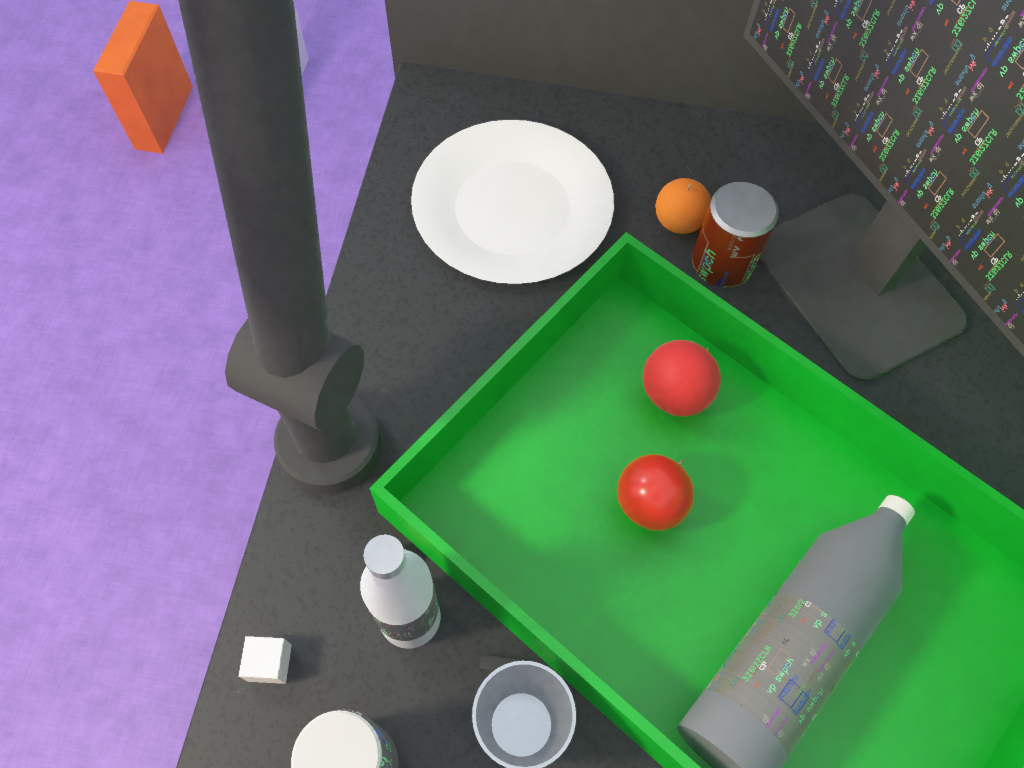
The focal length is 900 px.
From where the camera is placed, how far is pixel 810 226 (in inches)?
42.59

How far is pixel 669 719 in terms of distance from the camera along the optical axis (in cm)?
83.9

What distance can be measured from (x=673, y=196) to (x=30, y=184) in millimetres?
1544

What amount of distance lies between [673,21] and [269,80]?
2.255 feet

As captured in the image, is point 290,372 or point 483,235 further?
point 483,235

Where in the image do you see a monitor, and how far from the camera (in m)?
(926, 155), 0.865 m

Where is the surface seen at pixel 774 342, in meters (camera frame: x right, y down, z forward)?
(0.274, -0.043, 0.936)

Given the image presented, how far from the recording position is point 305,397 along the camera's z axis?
2.451 ft

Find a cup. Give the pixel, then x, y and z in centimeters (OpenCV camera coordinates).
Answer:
(524,715), at (1.2, 31.0, 83.7)

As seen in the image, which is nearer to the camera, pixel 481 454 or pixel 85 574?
pixel 481 454

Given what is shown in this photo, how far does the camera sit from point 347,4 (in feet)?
7.220

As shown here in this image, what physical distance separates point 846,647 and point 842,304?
1.356 feet

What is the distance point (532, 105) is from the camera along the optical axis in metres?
1.171

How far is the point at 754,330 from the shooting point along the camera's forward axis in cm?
94.2

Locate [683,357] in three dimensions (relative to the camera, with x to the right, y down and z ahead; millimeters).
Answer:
(175, -27, 916)

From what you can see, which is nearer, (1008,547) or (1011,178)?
(1011,178)

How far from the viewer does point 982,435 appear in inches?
38.41

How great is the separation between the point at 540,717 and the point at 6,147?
1829 millimetres

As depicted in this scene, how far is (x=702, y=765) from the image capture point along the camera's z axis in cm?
82.2
